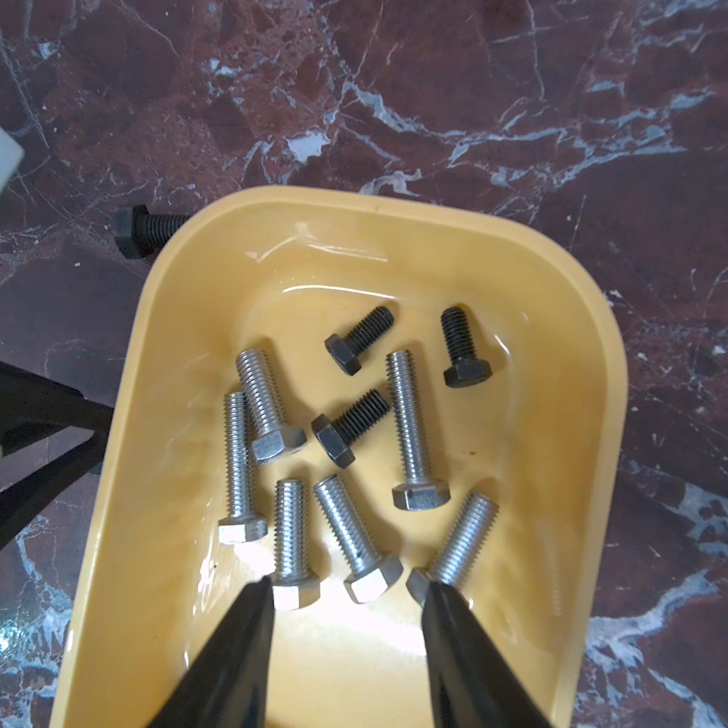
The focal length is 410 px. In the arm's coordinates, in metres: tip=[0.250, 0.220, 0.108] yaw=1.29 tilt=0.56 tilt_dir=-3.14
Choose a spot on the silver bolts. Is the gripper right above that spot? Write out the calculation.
Silver bolts: at (409, 429)
Going straight down, the gripper lands at: (383, 498)
Gap right in the image ≈ 0.012 m
Gap up in the image ≈ 0.031 m
Image right, in the arm's axes = (cos(yaw), sin(yaw)) = (cos(1.29), sin(1.29)) = (0.277, 0.961)
Image up, in the arm's axes = (-sin(yaw), cos(yaw)) = (-0.961, 0.277)
Move = gap right × image right + gap up × image up = 0.012 × (0.277, 0.961) + 0.031 × (-0.961, 0.277) = (-0.026, 0.020) m
Target = tip + move = (0.250, 0.220) + (-0.026, 0.020) = (0.224, 0.240) m
Length of the move = √((-0.026)² + 0.020²) = 0.033 m
Lined up (within 0.02 m)? 0.033 ≥ 0.02, so no
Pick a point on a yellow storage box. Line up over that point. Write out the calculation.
Yellow storage box: at (606, 377)
Going straight down, the gripper lands at: (383, 498)
Gap right in the image ≈ 0.072 m
Gap up in the image ≈ 0.051 m
Image right, in the arm's axes = (cos(yaw), sin(yaw)) = (cos(1.29), sin(1.29)) = (0.277, 0.961)
Image up, in the arm's axes = (-sin(yaw), cos(yaw)) = (-0.961, 0.277)
Move = gap right × image right + gap up × image up = 0.072 × (0.277, 0.961) + 0.051 × (-0.961, 0.277) = (-0.029, 0.083) m
Target = tip + move = (0.250, 0.220) + (-0.029, 0.083) = (0.221, 0.303) m
Length of the move = √((-0.029)² + 0.083²) = 0.088 m
Lined up to begin with (within 0.02 m)? 0.088 ≥ 0.02, so no
